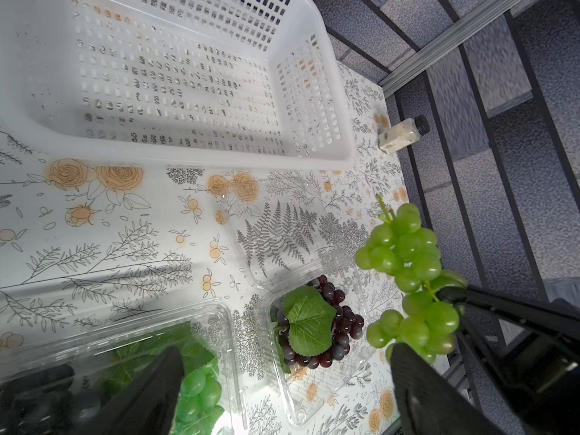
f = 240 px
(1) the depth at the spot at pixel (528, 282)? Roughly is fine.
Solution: The spot at pixel (528, 282) lies at roughly 53 cm from the camera.
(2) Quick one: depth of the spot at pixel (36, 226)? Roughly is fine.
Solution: Seen from the camera, the spot at pixel (36, 226) lies at a depth of 20 cm.
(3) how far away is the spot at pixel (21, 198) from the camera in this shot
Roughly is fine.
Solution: The range from the camera to the spot at pixel (21, 198) is 20 cm.
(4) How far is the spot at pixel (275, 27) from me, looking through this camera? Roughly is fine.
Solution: The camera is separated from the spot at pixel (275, 27) by 37 cm.
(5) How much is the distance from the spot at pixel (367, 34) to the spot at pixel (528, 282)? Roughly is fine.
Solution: Straight-line distance, the spot at pixel (367, 34) to the spot at pixel (528, 282): 63 cm.
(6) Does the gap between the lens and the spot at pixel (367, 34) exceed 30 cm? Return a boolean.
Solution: true
